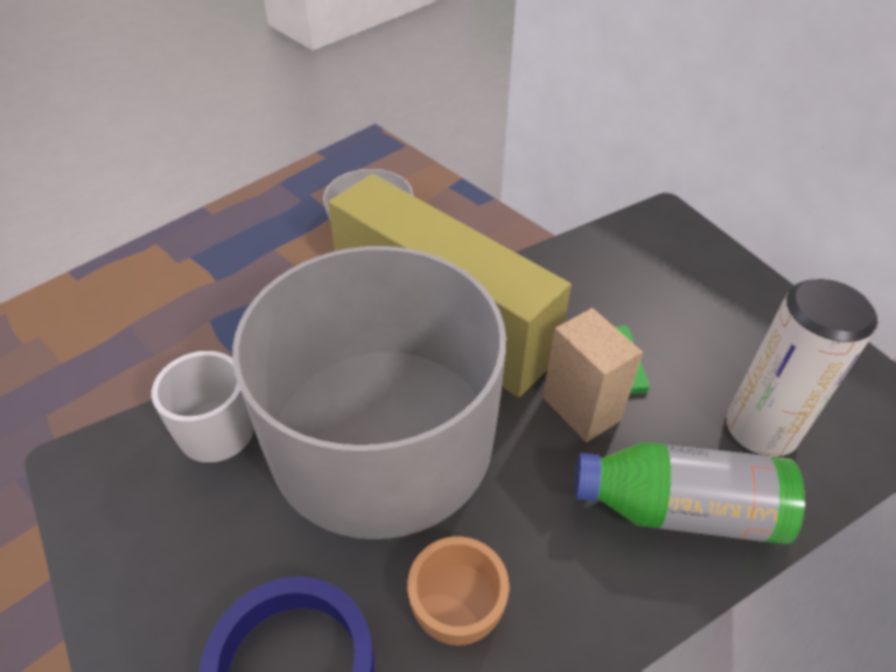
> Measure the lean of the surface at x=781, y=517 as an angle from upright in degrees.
36
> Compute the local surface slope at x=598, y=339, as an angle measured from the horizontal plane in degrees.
0
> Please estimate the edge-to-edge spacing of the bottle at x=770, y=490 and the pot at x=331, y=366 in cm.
5.8
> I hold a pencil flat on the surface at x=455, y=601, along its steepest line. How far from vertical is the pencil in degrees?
90
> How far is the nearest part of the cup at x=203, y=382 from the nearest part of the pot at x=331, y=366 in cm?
0.9
